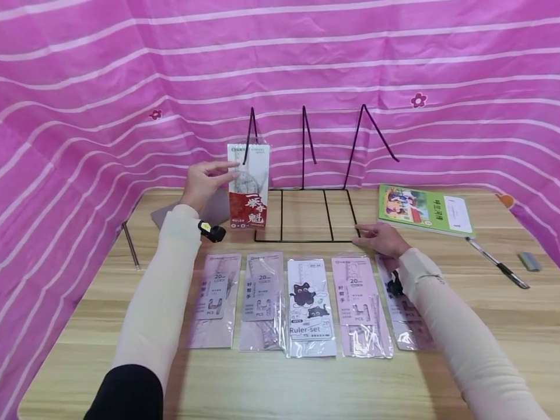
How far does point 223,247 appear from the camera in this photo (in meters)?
0.64

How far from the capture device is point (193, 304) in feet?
1.74

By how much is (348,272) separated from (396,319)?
12.9 cm

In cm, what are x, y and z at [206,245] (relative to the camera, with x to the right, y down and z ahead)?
(-17.8, 9.6, 64.7)

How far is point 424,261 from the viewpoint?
47.0 cm

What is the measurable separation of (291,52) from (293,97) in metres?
0.10

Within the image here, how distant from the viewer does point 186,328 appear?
0.50 m

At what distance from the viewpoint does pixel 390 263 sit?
0.59 m

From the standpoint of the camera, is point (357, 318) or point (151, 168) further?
point (151, 168)

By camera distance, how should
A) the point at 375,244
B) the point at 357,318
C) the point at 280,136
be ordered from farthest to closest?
the point at 280,136
the point at 375,244
the point at 357,318

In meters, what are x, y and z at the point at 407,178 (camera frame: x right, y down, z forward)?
(0.353, -0.097, 0.772)

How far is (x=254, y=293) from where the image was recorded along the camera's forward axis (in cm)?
54.9

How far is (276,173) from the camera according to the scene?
0.76 meters

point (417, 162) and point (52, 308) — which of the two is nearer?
point (52, 308)

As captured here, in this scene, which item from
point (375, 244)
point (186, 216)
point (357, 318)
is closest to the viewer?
point (186, 216)

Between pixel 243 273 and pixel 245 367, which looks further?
pixel 243 273

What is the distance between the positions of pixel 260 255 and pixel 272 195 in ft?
0.76

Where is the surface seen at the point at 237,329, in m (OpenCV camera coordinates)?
(-0.079, 0.246, 0.500)

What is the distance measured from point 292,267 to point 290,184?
29.0 cm

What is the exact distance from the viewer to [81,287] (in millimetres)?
553

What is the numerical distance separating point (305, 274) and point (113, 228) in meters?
0.48

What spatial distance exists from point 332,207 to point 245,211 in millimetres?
268

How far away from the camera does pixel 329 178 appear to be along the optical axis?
765 millimetres
